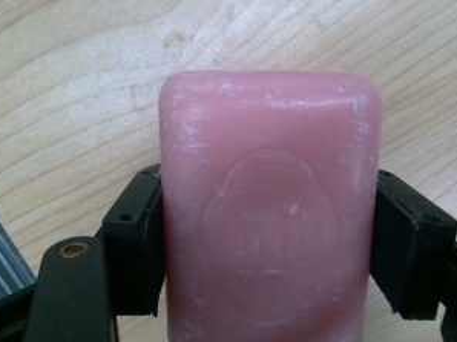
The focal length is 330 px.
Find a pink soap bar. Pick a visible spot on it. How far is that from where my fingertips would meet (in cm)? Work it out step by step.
Where the fingertips would meet: at (258, 203), depth ≈ 11.2 cm
Pink soap bar: at (270, 134), depth ≈ 7.6 cm
Forward = object depth - fingertip depth = 7.6 - 11.2 = -3.6 cm
Right of the fingertips ≈ -0.1 cm
Down from the fingertips ≈ -1.8 cm
Total distance = sqrt(forward^2 + right^2 + down^2) = sqrt((-3.6)^2 + (-0.1)^2 + (-1.8)^2) = 4.0 cm
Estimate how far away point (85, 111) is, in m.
0.119
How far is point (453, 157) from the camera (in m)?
0.116
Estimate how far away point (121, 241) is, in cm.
7.3
